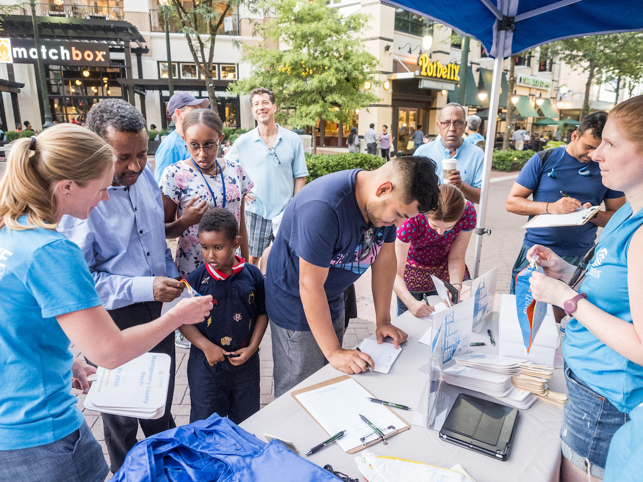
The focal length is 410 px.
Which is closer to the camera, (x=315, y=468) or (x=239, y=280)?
(x=315, y=468)

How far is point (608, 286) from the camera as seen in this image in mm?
1242

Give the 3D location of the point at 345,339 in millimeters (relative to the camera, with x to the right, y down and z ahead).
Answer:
(223, 900, 3783)

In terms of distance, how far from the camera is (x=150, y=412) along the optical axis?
145 cm

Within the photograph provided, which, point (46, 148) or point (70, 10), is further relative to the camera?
point (70, 10)

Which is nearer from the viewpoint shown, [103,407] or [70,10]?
[103,407]

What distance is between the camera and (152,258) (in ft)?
6.66

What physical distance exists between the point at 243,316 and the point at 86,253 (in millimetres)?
778

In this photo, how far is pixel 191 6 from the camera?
21.3 meters

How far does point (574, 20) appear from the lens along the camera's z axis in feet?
10.5

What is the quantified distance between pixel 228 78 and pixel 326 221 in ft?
72.8

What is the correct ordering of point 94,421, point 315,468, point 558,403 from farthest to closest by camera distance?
point 94,421 > point 558,403 > point 315,468

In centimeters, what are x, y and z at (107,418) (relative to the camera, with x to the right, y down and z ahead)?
(-103, 86, 200)

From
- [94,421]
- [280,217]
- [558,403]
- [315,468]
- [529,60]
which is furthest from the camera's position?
[529,60]

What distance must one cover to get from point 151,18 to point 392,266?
76.9 feet

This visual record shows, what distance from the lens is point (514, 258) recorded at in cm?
611

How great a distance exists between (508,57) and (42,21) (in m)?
22.1

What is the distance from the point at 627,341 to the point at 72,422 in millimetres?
1642

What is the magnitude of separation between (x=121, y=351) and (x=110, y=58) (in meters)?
23.4

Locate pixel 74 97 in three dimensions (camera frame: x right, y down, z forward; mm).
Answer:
(-12543, -7286, 21016)

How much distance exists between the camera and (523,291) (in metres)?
1.59

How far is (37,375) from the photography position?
1.20 metres

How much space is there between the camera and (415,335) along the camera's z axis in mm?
2193
